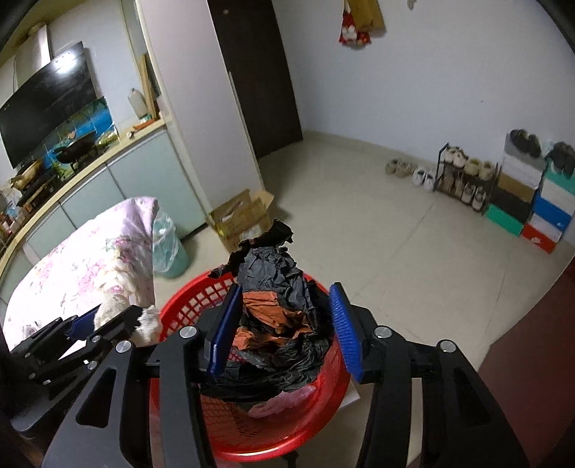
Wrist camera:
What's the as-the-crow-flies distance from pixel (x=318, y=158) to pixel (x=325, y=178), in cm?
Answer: around 36.4 cm
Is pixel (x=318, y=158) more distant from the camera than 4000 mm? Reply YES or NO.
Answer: NO
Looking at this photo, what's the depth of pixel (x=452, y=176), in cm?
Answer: around 111.6 cm
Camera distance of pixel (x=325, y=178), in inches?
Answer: around 63.7 in
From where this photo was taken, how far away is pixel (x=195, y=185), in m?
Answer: around 1.168 m
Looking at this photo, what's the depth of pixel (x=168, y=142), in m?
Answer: around 1.040 m
